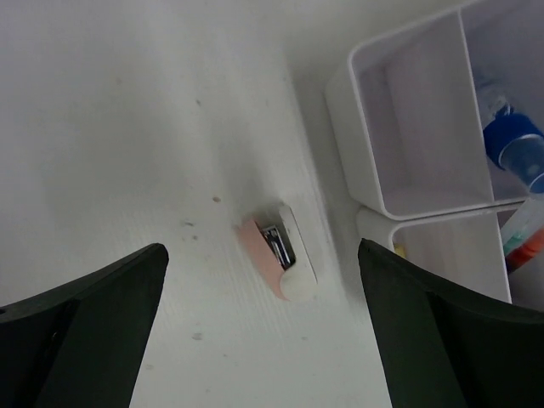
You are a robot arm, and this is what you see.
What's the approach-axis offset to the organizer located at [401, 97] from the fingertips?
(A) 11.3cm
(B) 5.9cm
A
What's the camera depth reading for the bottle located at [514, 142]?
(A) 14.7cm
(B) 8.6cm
A
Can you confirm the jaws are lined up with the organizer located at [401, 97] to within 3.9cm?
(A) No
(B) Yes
A
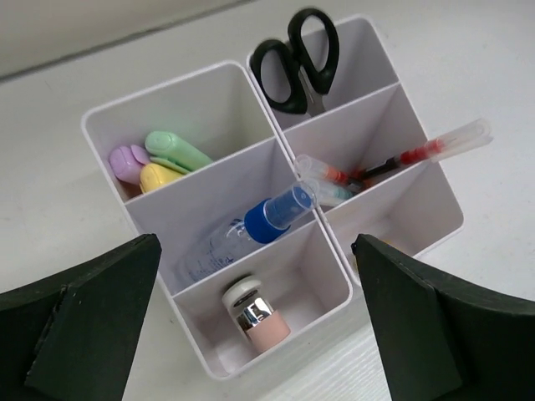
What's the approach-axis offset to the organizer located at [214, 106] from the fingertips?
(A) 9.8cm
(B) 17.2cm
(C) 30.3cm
A
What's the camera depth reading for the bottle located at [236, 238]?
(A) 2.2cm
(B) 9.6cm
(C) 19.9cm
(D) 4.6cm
C
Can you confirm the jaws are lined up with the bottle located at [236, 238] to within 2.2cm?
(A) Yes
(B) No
B
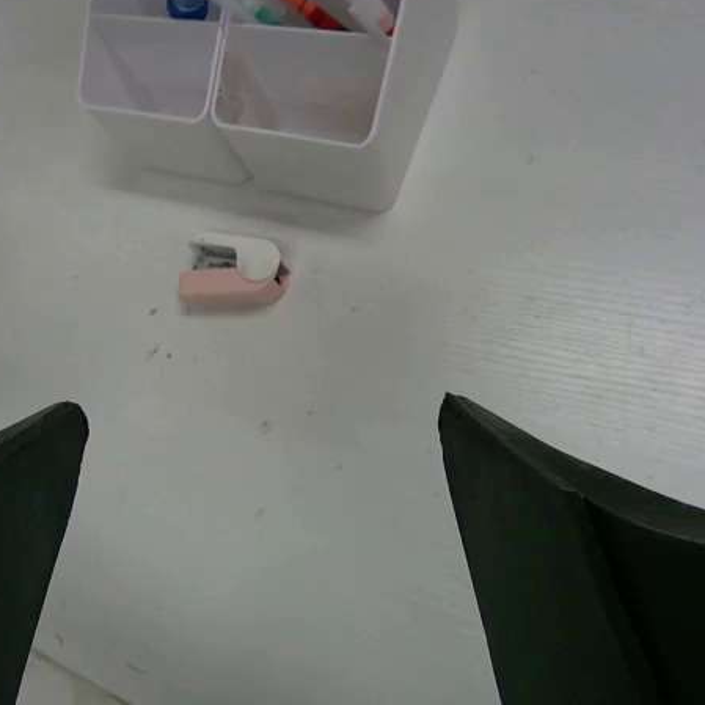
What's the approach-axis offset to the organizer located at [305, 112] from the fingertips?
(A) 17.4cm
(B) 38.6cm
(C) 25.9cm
C
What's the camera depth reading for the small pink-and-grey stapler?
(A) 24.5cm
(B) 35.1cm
B
